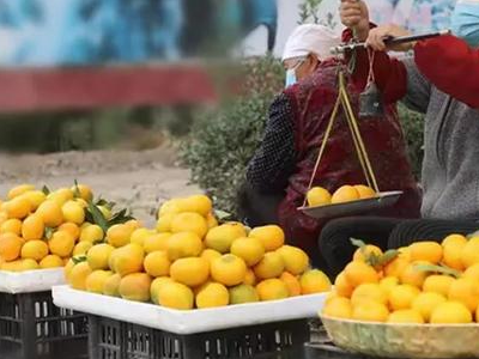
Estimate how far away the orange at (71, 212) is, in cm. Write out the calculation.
Edges: (73, 200), (73, 223)
True span ≈ 7.3 cm
Apparent span = 223 - 200 = 23 px
Focal length ≈ 1130 px
Depth = focal length * true span / apparent span = 1130 * 7.3 / 23 = 358.7 cm
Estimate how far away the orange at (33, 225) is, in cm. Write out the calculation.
Edges: (33, 213), (33, 240)
True span ≈ 8.2 cm
Apparent span = 240 - 213 = 27 px
Depth = focal length * true span / apparent span = 1130 * 8.2 / 27 = 343.2 cm
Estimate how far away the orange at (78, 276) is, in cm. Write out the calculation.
Edges: (80, 262), (80, 290)
True span ≈ 7.7 cm
Apparent span = 290 - 262 = 28 px
Depth = focal length * true span / apparent span = 1130 * 7.7 / 28 = 310.8 cm
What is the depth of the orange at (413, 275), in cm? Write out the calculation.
Edges: (400, 273), (430, 273)
True span ≈ 6.3 cm
Apparent span = 430 - 400 = 30 px
Depth = focal length * true span / apparent span = 1130 * 6.3 / 30 = 237.3 cm
